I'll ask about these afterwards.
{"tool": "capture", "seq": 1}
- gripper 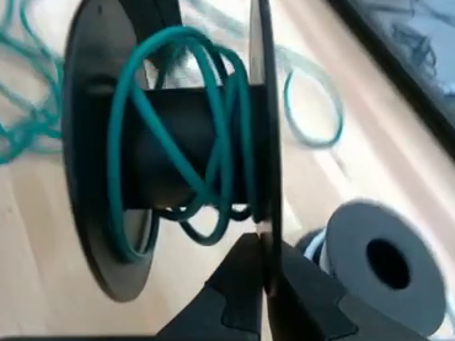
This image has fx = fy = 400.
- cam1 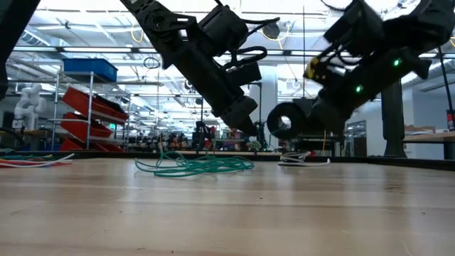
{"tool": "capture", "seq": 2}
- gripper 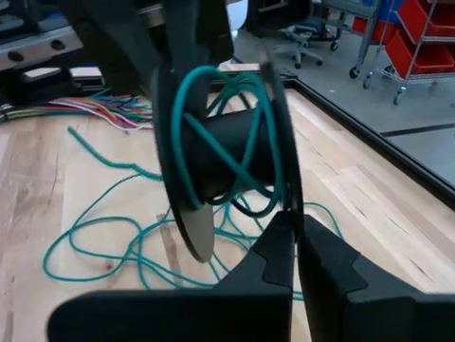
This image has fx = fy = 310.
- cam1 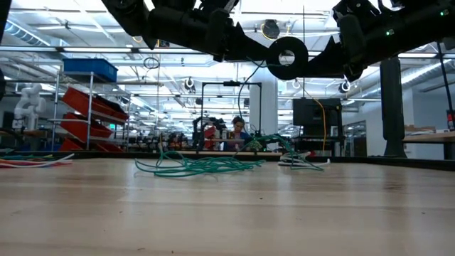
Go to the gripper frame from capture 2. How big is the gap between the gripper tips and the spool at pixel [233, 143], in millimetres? Around 37 millimeters.
